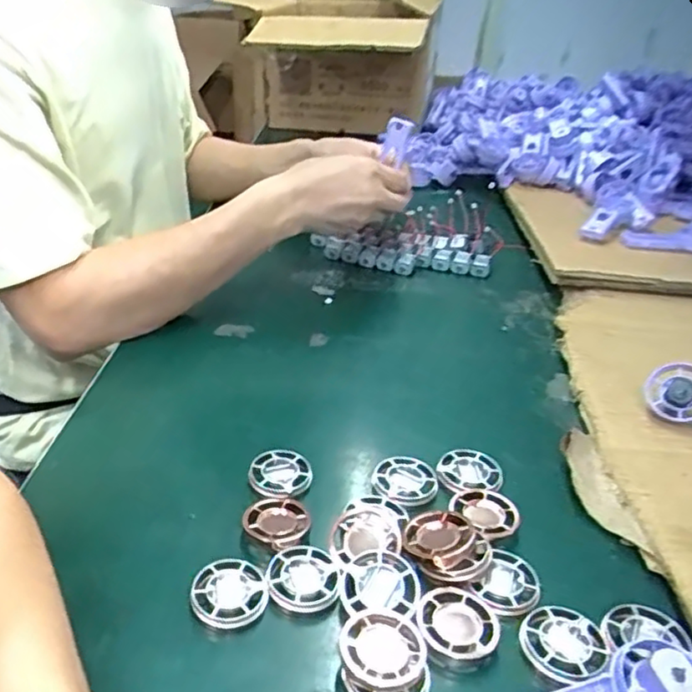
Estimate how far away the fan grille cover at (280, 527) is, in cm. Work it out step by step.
Opposite edges: (241, 524), (311, 524)
Physical size ≈ 4.1 cm
Apparent size = 311 − 241 = 70 px
Focal length ≈ 670 px
Depth = focal length × physical size ÷ apparent size = 670 × 4.1 ÷ 70 = 39.2 cm
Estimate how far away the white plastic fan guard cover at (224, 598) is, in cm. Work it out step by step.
Opposite edges: (188, 594), (269, 594)
Physical size ≈ 4.2 cm
Apparent size = 269 − 188 = 81 px
Depth = focal length × physical size ÷ apparent size = 670 × 4.2 ÷ 81 = 34.7 cm
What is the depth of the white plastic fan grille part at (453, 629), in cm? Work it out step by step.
Opposite edges: (416, 624), (500, 624)
Physical size ≈ 4.1 cm
Apparent size = 500 − 416 = 84 px
Depth = focal length × physical size ÷ apparent size = 670 × 4.1 ÷ 84 = 32.7 cm
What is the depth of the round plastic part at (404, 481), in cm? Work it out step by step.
Opposite edges: (370, 482), (438, 482)
Physical size ≈ 4.3 cm
Apparent size = 438 − 370 = 68 px
Depth = focal length × physical size ÷ apparent size = 670 × 4.3 ÷ 68 = 42.4 cm
